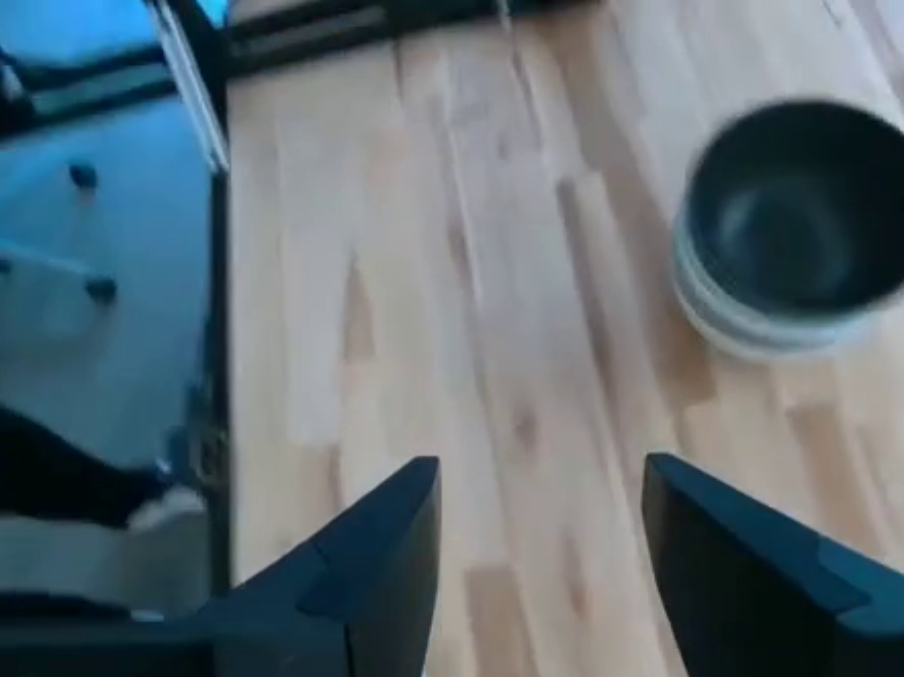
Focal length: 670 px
For the black bowl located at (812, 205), what's the left/right correction for the gripper?
0.218 m to the right, roughly.
How far to go forward till I'm level with the black bowl?
Approx. 0.379 m.
